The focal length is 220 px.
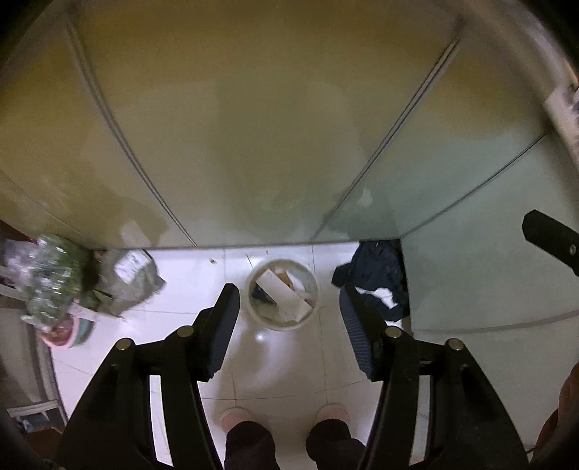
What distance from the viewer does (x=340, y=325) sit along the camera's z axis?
0.644 meters

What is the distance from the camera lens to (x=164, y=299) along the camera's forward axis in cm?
58.7

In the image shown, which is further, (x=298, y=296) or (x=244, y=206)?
(x=298, y=296)

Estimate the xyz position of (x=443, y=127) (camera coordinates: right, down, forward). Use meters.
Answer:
(0.203, -0.140, 0.215)

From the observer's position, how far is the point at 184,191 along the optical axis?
1.061 feet

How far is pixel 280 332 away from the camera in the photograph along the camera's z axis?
610mm

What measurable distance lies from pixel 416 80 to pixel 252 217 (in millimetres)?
383

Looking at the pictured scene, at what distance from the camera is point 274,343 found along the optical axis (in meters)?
0.595

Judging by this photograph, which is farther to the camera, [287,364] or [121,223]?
[287,364]

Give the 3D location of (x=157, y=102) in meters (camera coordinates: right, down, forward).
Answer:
(-0.127, -0.126, 0.157)

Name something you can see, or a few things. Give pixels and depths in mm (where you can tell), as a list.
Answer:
- grey parcel bag [126, 278]: 529 mm
- long white box [282, 293]: 598 mm
- pink bowl [68, 332]
- round white bin [280, 327]: 594 mm
- dark blue cloth [376, 274]: 706 mm

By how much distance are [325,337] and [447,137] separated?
2.004 feet

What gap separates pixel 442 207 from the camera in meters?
0.483

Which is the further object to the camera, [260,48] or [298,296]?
[298,296]

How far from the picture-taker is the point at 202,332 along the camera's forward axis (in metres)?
0.074

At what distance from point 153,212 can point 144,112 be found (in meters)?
0.253

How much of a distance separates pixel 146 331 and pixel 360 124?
752mm

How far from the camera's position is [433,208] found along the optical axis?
489mm
